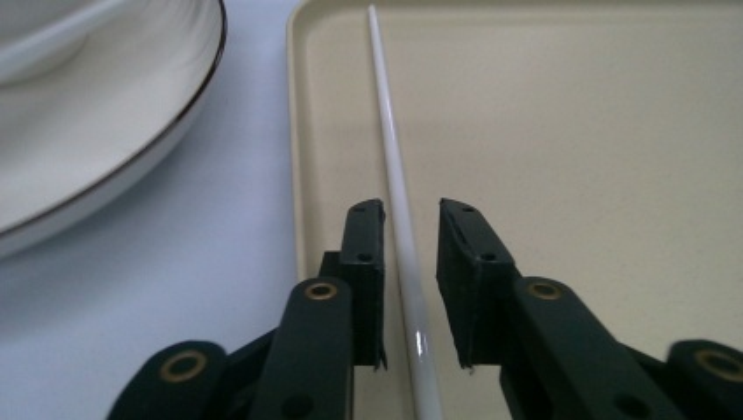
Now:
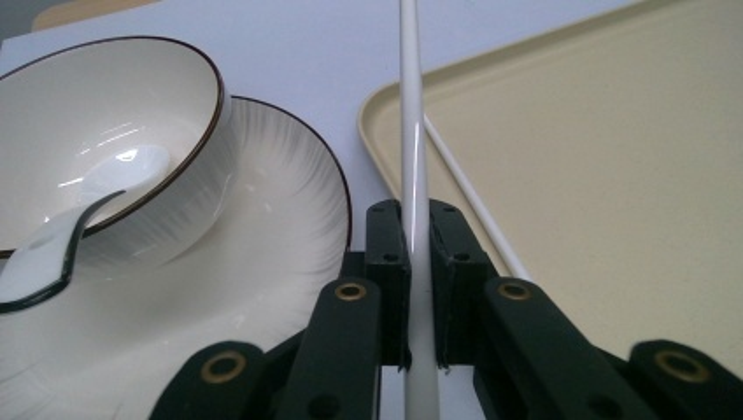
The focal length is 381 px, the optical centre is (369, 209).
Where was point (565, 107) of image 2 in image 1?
[544, 76]
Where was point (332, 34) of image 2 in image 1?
out of view
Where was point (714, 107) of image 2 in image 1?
[723, 122]
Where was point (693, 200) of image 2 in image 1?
[660, 216]
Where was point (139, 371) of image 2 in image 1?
out of view
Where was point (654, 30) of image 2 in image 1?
[683, 25]
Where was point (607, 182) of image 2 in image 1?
[561, 169]
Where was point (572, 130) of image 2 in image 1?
[542, 102]
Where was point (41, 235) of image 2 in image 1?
out of view
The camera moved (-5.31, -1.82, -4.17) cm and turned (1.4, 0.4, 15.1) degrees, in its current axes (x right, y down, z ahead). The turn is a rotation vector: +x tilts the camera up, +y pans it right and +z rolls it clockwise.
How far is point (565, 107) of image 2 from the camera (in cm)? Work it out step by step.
In image 1: (544, 76)
Lens distortion: small
Corrected for the turn = (544, 76) rotated by (-1.4, -0.4, -15.1) degrees = (500, 47)
Disparity in x = 500 - 565 = -65 px
Pixels from centre = 500 - 369 = 131 px
Depth = (focal length * move right - pixels from centre * move ahead) / disparity = (381 * (-5.31) - 131 * (-4.17)) / (-65) = (-2023.11 - (-546.27)) / (-65) = -1476.84 / (-65) = 22.7 cm
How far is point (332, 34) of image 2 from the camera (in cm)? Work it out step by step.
In image 1: out of view, so can't triangulate
Estimated depth ~ 28.6 cm
